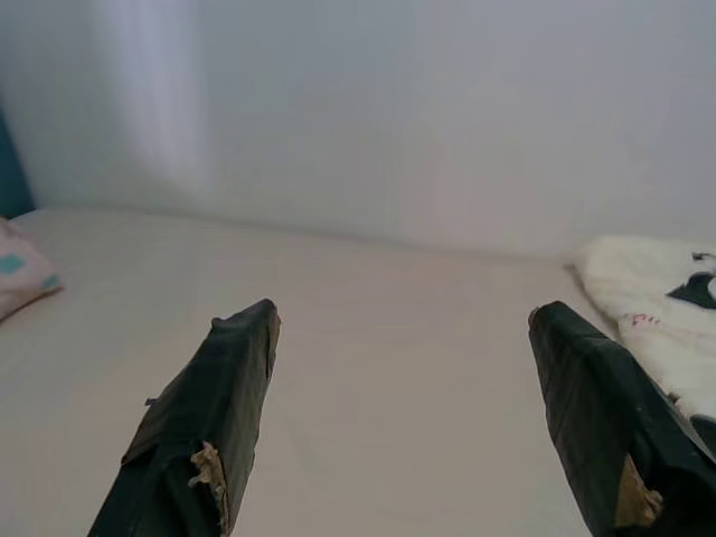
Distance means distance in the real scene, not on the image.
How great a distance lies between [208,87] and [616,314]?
843mm

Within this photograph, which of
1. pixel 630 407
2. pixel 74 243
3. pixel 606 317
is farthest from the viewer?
pixel 74 243

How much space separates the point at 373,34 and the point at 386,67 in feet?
0.20

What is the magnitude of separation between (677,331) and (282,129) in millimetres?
752

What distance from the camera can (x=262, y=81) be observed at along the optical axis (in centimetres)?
87.3

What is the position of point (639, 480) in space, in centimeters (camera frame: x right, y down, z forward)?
(4.0, 3.0, 6.3)

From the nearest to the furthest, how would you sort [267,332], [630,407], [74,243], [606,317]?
[630,407]
[267,332]
[606,317]
[74,243]

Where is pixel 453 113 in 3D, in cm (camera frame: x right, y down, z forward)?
(18.2, -27.8, 83.5)

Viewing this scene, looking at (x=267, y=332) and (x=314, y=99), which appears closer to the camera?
(x=267, y=332)

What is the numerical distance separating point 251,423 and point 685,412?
2.029 feet

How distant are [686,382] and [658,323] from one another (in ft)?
0.39

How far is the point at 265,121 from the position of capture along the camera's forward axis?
2.966 feet

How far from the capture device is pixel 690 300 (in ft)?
2.34

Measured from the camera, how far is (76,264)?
0.84m

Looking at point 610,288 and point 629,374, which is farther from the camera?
point 610,288

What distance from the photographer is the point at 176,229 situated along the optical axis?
97.6 centimetres

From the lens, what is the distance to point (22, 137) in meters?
1.02

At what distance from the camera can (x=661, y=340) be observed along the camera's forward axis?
24.70 inches

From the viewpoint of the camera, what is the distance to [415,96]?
83.6 centimetres

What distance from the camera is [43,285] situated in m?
0.74

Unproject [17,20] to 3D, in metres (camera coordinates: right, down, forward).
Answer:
(-0.668, -0.484, 0.905)
